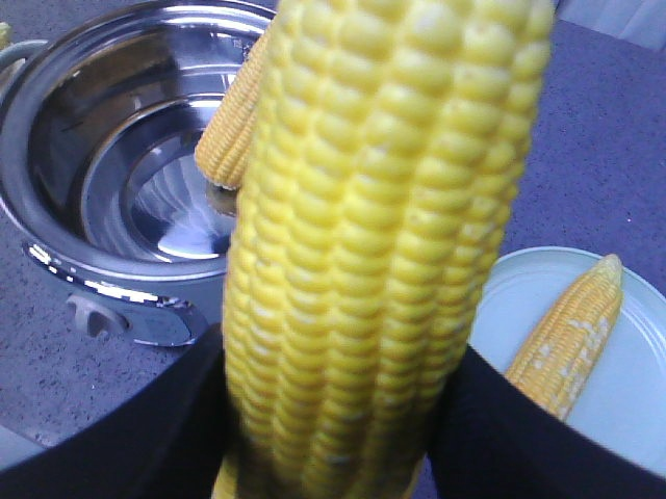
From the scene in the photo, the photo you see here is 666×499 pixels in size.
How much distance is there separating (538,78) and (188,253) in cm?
37.1

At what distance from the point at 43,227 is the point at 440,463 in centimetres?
29.3

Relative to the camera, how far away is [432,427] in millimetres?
84

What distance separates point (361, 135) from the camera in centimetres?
7.2

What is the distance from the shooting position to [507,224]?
1.554 feet

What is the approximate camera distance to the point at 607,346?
0.413 m

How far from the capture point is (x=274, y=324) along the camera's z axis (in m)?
0.086

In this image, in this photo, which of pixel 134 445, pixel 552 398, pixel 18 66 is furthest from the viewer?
pixel 18 66

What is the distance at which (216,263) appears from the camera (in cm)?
29.3

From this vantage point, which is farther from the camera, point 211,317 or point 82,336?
point 82,336

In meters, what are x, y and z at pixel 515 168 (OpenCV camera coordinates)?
(0.028, -0.010, 0.081)

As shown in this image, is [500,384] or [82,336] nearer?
[500,384]

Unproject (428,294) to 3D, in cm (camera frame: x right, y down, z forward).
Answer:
(1.4, 1.0, 8.2)

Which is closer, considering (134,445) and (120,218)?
(134,445)

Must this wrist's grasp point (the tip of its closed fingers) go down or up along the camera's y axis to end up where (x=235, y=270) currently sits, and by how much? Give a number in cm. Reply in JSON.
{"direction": "up", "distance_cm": 2.4}

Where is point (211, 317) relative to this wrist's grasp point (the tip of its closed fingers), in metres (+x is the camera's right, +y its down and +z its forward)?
(-0.080, 0.022, 0.205)

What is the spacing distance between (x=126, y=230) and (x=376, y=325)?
0.367 m

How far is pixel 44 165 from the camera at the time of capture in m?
0.346

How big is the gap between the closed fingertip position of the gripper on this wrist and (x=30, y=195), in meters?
0.272

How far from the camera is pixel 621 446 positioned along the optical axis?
377mm

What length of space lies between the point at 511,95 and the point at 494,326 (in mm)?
369

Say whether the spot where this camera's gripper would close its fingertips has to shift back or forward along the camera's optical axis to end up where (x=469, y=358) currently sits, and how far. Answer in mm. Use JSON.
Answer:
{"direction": "back", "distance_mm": 22}

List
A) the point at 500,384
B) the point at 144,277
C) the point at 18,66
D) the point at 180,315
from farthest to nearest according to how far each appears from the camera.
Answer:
the point at 18,66, the point at 180,315, the point at 144,277, the point at 500,384

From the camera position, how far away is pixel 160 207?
429mm

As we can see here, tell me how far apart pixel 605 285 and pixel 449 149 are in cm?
37.2

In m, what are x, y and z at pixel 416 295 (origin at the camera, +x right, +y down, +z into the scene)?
(0.013, 0.010, 0.082)
